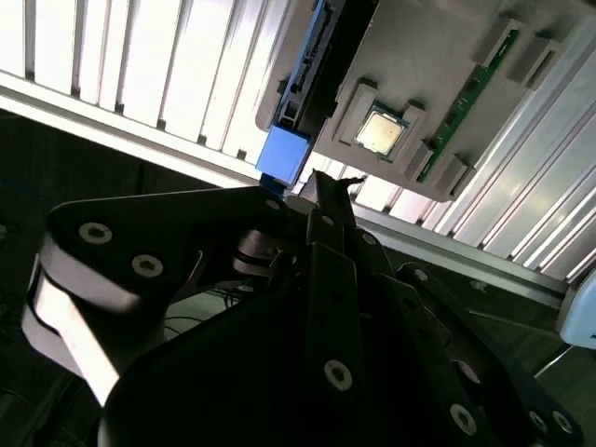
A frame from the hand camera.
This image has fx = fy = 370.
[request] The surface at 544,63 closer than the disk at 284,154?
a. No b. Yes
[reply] a.
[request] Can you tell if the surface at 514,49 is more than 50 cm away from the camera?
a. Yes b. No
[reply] b.
